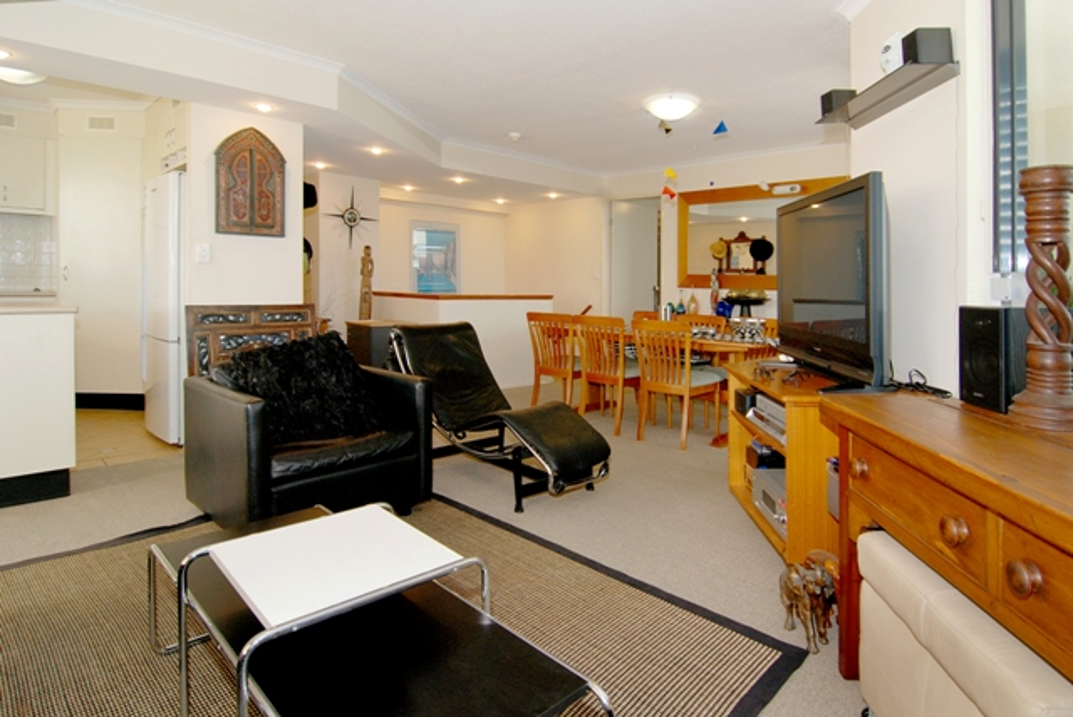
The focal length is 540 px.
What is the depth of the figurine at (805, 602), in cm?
171.0
